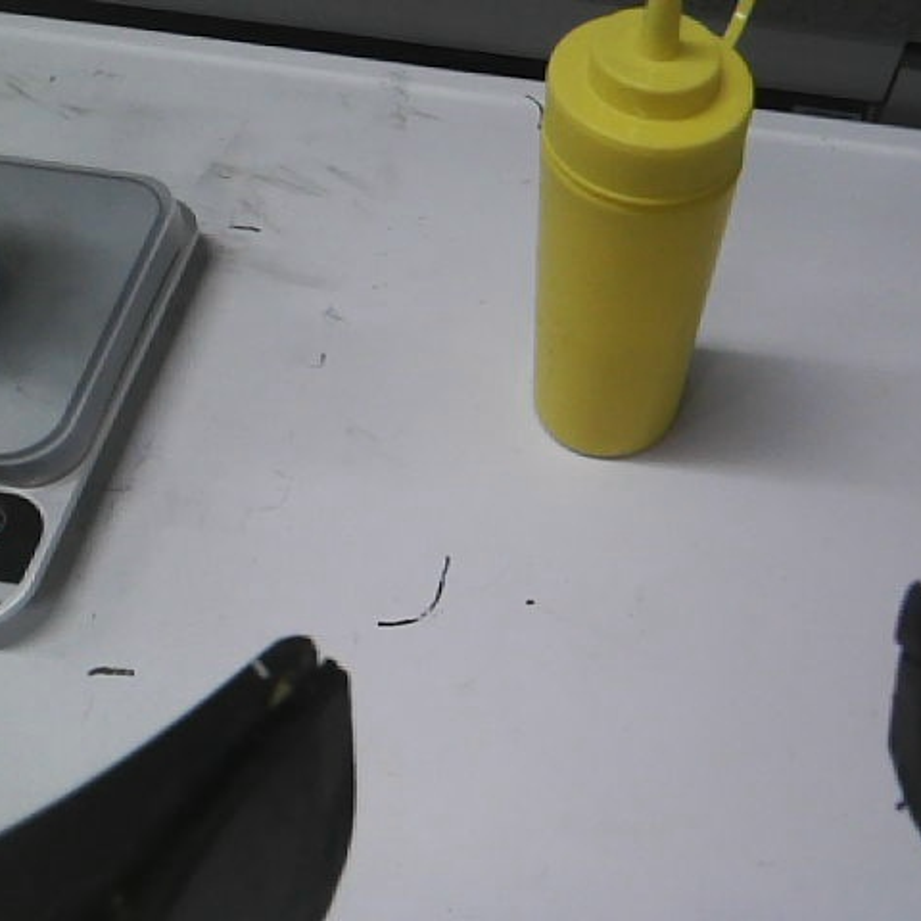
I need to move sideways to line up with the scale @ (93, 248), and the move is 20.7 centimetres to the left.
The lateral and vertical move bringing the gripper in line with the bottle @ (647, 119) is 1.0 centimetres to the right and 6.1 centimetres up.
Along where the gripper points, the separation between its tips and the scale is 28.4 centimetres.
